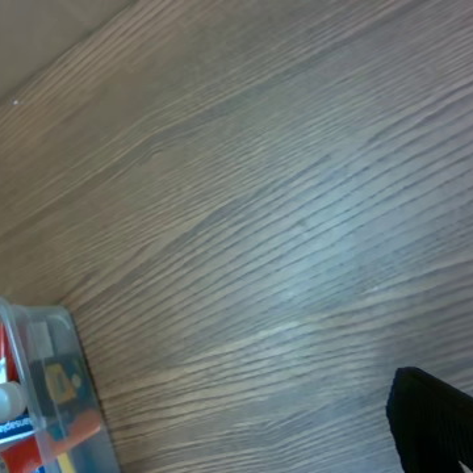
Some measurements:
**Question:** how far forward must the claw go to be level with the container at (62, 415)
Measure in centimetres. Number only.
**Answer:** 21.2

**Question:** how far forward must the claw go to be level with the white cap at (4, 394)
Measure in centimetres. Number only.
**Answer:** 21.6

**Question:** Give me the in-plane correction for aiming the gripper at the container. Measure in centimetres. Number only. Positive means left and down.
**Answer:** +10.9, +24.0

**Question:** To line the hand up with the white cap at (4, 394), how far left or right, and how far up or down? Measure in centimetres. Number only. Count left and down as positive.
**Answer:** +16.0, +22.0

